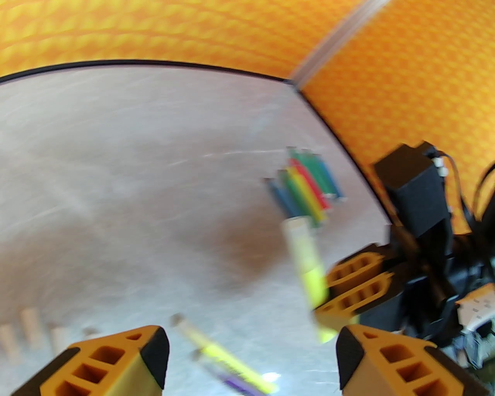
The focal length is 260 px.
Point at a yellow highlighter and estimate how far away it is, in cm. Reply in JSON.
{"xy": [318, 215], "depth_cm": 43.1}
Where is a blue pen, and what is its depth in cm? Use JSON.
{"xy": [325, 169], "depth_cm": 53.0}
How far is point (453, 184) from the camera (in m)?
0.541
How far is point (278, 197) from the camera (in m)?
0.406
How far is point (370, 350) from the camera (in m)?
0.067
